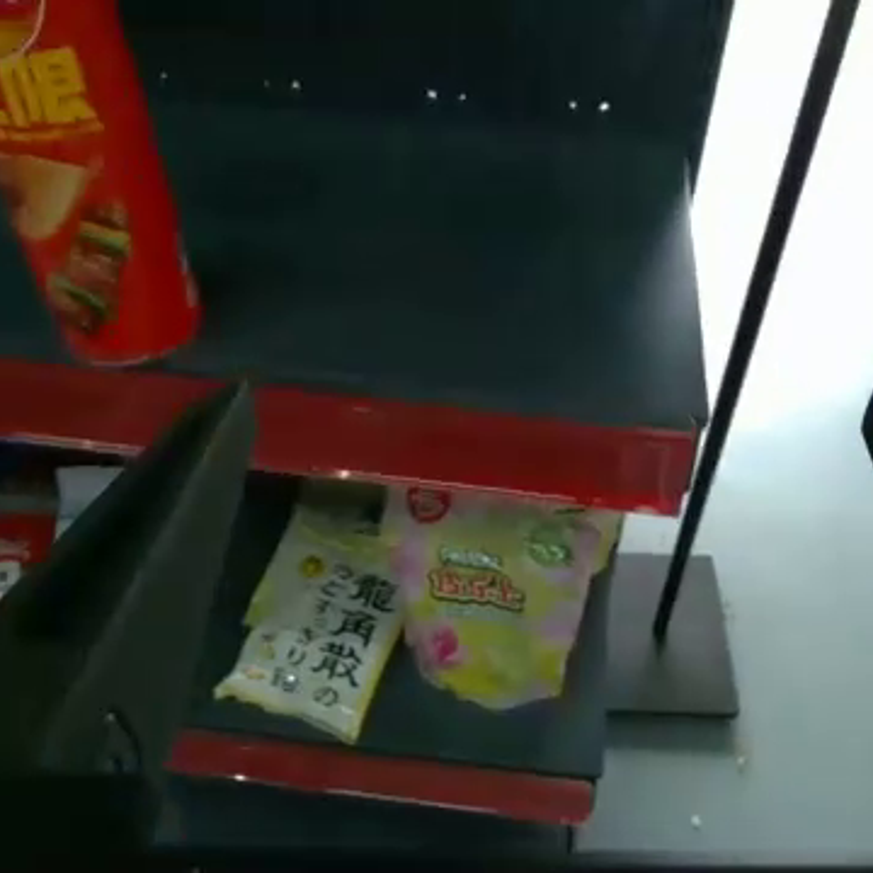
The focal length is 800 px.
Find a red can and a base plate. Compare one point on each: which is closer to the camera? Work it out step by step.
Red can: at (30, 52), depth ~ 26.9 cm
Base plate: at (672, 677), depth ~ 122.9 cm
Compare the depths: 26.9 < 122.9
Closer to the camera: red can
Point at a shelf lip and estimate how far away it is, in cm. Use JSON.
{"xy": [537, 799], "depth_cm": 65.0}
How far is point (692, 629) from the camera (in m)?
1.279
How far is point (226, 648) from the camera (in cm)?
71.5
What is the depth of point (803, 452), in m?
1.601
